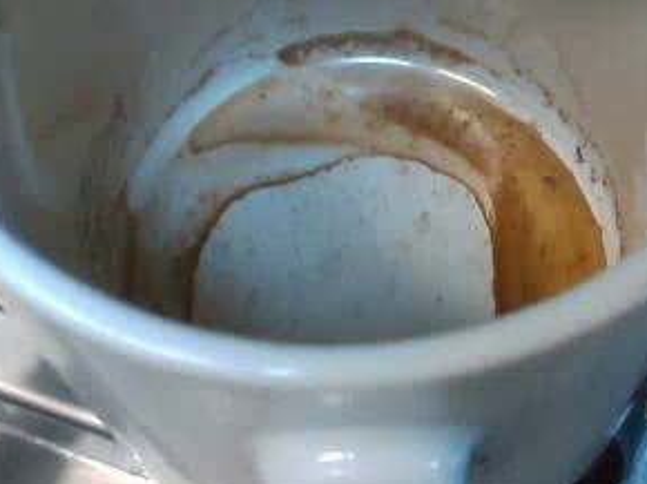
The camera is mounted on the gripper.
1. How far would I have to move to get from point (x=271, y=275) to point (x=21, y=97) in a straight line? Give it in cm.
About 4.3 centimetres, straight-line.
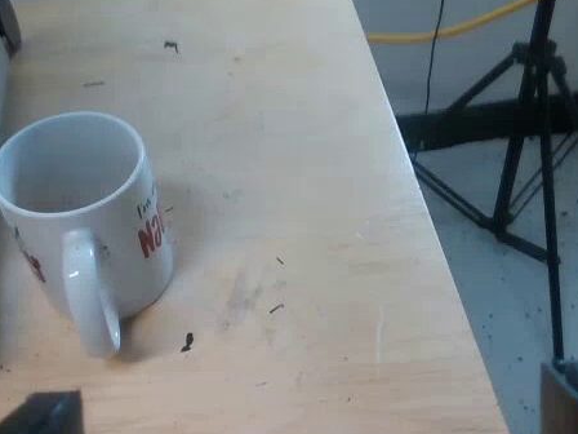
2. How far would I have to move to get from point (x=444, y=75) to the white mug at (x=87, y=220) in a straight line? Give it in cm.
About 103.3 centimetres, straight-line.
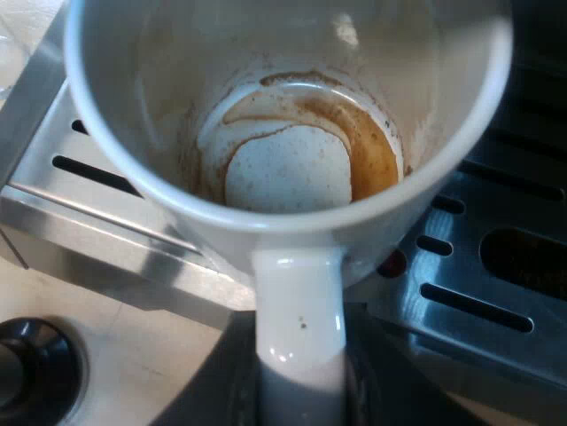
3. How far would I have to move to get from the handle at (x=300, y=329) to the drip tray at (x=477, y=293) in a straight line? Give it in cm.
About 11.0 centimetres, straight-line.
